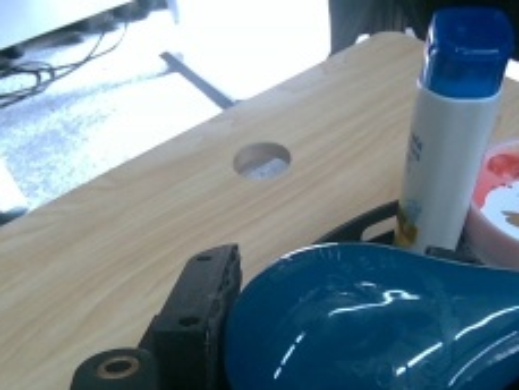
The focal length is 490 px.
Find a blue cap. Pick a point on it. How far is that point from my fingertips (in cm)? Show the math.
Where the fingertips would meet: pixel (327, 303), depth ≈ 11.4 cm
Blue cap: pixel (470, 30), depth ≈ 19.8 cm
Forward = object depth − fingertip depth = 19.8 − 11.4 = 8.4 cm
Right of the fingertips ≈ 6.5 cm
Down from the fingertips ≈ -10.5 cm
Total distance = √(forward² + right² + down²) = √(8.4² + 6.5² + (-10.5)²) = 14.9 cm
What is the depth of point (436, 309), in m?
0.07
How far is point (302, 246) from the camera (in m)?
0.36
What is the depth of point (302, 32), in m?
1.80
